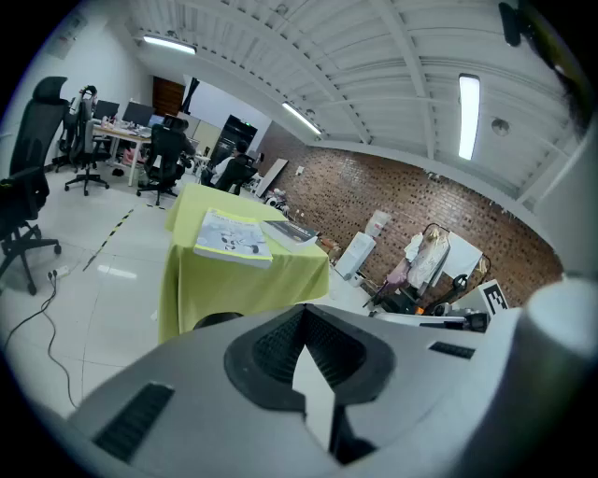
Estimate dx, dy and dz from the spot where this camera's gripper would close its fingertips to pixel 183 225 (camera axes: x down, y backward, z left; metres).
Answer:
(-0.085, -0.206, 0.325)

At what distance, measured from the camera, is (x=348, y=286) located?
7.319 ft

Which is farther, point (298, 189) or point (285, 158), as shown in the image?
point (285, 158)

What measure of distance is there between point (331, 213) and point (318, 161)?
1.886 meters

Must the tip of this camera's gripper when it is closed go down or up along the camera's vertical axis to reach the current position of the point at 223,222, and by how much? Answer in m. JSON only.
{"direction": "up", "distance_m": 0.100}

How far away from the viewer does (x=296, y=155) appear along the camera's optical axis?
15.648 feet

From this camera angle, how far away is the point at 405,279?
67.35 inches

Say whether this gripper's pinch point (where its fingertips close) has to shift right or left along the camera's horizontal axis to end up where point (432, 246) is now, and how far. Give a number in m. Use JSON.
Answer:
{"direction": "right", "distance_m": 1.725}

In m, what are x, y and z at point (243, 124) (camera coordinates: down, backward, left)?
(-4.300, -4.317, 2.202)

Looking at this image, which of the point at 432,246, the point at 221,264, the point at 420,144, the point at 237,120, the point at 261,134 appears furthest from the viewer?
the point at 261,134

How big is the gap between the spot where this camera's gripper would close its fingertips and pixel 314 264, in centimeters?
53.6

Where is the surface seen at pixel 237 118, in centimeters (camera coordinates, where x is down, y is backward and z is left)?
(-443.2, -405.5, 235.3)

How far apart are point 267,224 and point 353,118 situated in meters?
3.280

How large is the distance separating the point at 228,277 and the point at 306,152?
200.89 inches

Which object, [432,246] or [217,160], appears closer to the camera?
[432,246]

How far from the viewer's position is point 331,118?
112.12 inches

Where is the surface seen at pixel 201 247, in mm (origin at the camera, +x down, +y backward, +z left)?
(24, -274, 221)

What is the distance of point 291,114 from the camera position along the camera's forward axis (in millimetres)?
3258

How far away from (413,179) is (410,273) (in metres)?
1.730

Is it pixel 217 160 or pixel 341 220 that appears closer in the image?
pixel 341 220

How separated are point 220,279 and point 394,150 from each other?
3609 millimetres

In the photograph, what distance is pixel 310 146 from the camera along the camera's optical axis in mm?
4370

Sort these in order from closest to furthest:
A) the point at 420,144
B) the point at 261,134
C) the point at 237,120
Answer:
the point at 420,144 < the point at 237,120 < the point at 261,134

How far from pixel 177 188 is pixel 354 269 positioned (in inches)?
134.34

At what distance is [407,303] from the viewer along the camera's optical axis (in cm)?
135.1

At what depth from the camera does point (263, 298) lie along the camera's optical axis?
1.768ft

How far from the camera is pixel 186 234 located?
29.4 centimetres
